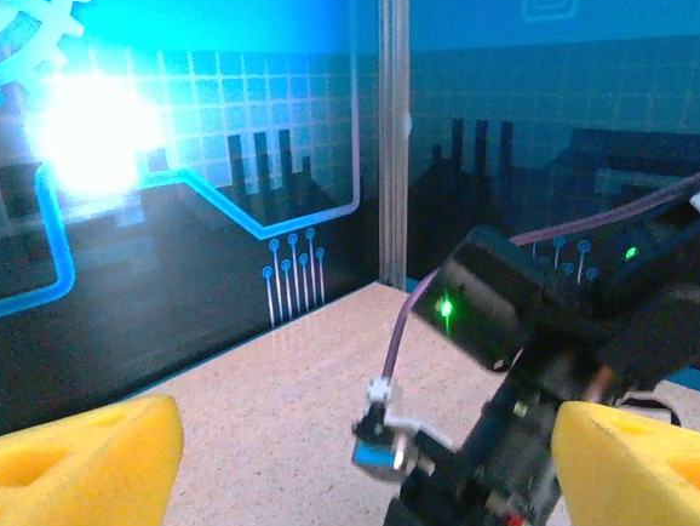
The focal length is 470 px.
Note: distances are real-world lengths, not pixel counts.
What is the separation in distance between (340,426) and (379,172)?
486mm

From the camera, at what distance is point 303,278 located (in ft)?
2.590

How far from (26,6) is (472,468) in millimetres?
551

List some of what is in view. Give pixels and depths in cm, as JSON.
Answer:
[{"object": "white-cyan glare", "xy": [86, 132], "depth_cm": 51.0}]

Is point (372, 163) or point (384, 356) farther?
point (372, 163)

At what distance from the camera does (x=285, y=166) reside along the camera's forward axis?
710 mm

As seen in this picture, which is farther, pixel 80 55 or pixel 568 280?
pixel 80 55

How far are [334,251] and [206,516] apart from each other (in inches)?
19.10

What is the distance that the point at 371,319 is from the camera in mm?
759

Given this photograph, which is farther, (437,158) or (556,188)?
(437,158)

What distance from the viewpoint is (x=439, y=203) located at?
82.7cm

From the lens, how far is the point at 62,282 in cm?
52.9

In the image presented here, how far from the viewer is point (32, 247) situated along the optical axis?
0.500 meters

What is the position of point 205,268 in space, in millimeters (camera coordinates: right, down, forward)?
(-200, 7, 655)

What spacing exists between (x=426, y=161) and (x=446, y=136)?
60 mm

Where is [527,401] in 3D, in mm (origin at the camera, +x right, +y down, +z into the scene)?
(97, 76, 256)

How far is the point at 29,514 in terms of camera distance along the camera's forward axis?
0.184 feet

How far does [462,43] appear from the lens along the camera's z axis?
0.713m
